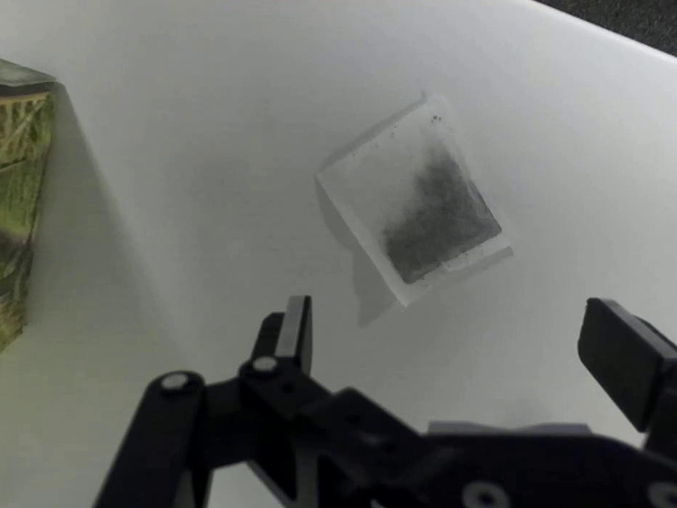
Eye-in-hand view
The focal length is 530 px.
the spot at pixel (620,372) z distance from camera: 141 mm
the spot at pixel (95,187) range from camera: 238 mm
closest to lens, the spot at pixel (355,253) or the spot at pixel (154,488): the spot at pixel (154,488)
